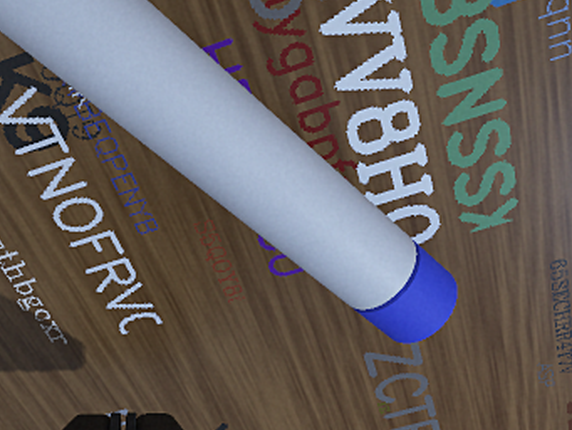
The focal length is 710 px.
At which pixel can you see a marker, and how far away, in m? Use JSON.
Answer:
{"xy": [183, 110], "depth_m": 0.094}

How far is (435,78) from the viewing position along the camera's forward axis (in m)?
0.114

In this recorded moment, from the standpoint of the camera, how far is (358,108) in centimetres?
11.5

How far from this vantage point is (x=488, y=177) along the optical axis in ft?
0.413

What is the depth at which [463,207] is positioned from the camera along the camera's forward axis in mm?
129

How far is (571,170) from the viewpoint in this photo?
0.418ft

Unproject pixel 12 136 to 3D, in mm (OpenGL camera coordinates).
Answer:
(-43, 12, -109)

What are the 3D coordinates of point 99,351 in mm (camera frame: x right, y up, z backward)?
(-37, -27, -138)

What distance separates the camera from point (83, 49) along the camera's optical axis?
8.7 centimetres

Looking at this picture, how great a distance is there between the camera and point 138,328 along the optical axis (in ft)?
0.444

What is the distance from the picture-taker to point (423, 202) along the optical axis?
0.417 ft

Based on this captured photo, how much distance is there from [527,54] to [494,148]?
0.016m
